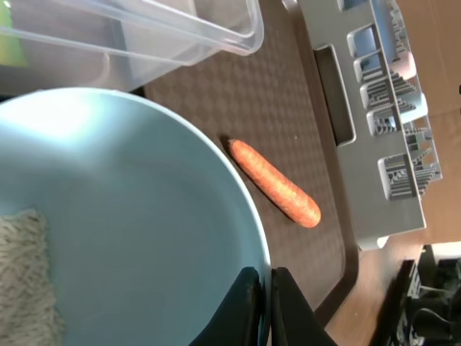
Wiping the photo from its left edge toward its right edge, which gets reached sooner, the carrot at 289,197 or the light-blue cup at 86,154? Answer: The light-blue cup.
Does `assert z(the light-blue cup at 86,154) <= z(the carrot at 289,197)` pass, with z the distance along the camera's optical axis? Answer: Yes.
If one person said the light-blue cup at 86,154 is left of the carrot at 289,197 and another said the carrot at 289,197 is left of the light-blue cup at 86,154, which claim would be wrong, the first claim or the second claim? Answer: The second claim.
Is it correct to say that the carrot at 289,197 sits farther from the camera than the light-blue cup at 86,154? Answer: Yes.
